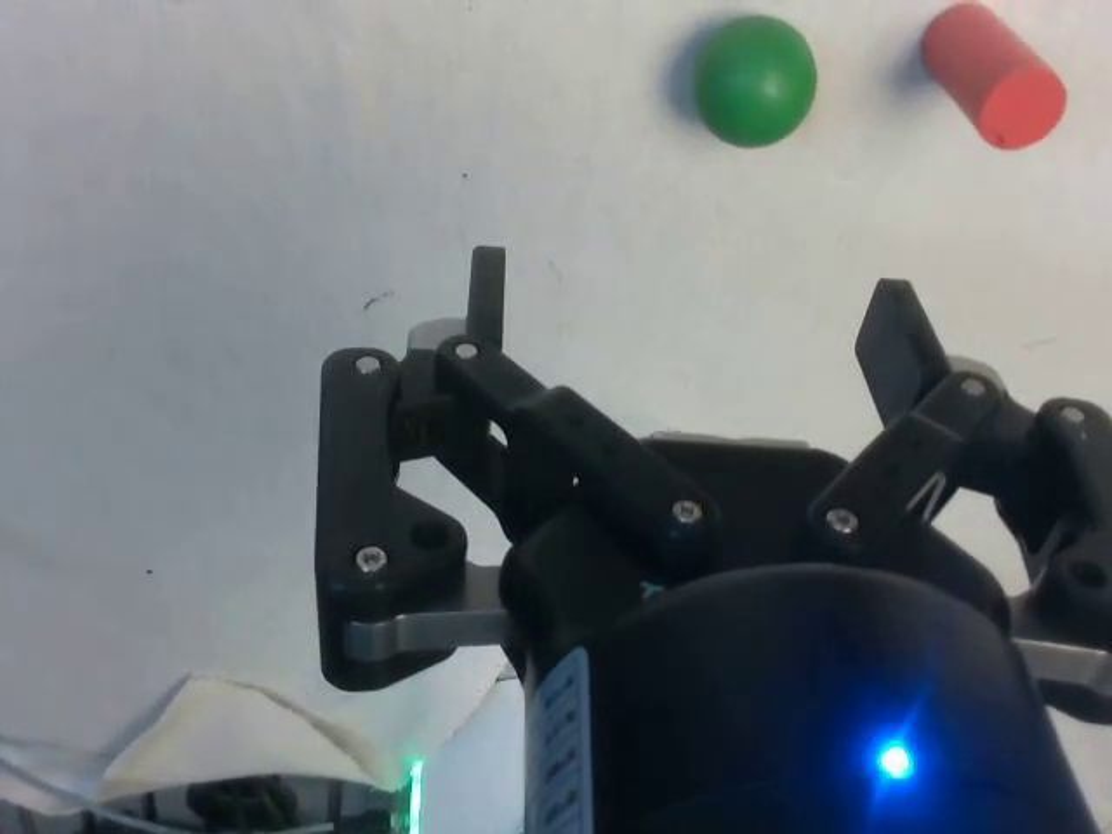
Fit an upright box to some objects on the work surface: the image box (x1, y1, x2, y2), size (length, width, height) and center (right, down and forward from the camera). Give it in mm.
green ball: [693, 16, 817, 148]; [39, 37, 40]; [69, -122, 379] mm

